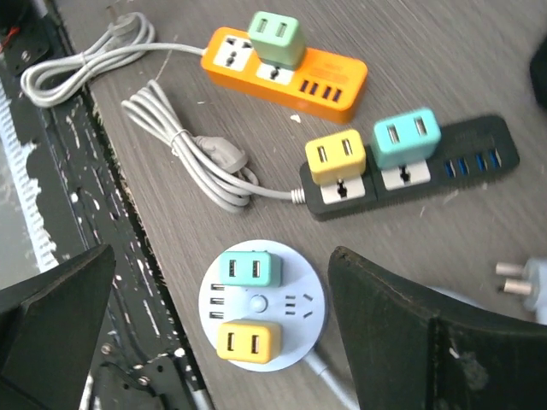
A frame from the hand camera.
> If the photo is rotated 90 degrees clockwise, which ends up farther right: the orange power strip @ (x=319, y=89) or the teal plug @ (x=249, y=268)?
The orange power strip
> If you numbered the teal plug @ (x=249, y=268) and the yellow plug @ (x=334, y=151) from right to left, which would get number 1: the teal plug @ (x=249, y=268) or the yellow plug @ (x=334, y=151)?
The yellow plug
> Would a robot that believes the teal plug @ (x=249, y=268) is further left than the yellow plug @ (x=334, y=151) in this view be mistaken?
No
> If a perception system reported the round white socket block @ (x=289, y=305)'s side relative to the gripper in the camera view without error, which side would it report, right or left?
Right
